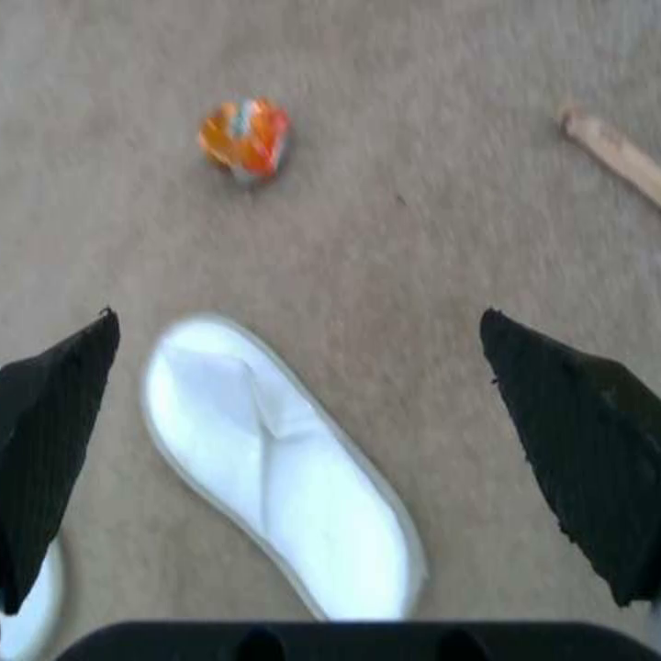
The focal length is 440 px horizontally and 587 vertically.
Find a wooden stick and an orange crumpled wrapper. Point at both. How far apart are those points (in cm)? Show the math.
Wooden stick: at (633, 171), depth ≈ 31.8 cm
Orange crumpled wrapper: at (246, 139), depth ≈ 44.3 cm
Offset across the image ≈ 29.4 cm
Depth offset = 44.3 - 31.8 = 12.5 cm
Total distance = sqrt(offset across the image^2 + depth offset^2) = sqrt(29.4^2 + 12.5^2) = 31.9 cm
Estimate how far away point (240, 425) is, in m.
0.333
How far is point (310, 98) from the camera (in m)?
0.465
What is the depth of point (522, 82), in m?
0.384
